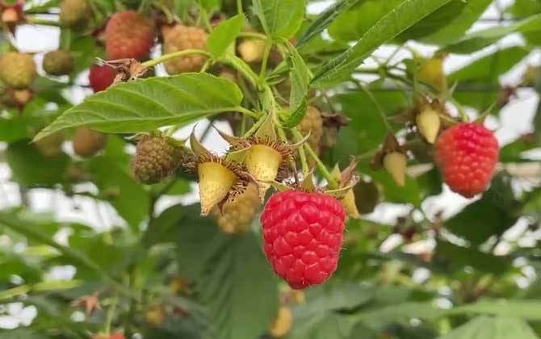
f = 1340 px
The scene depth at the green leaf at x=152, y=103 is 0.343 m.
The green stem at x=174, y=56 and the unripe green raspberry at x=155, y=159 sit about 0.029 m from each other.
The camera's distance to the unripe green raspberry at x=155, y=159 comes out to 0.376 m.
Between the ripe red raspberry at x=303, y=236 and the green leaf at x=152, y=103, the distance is 0.052 m.
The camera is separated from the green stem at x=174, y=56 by 0.371 m.
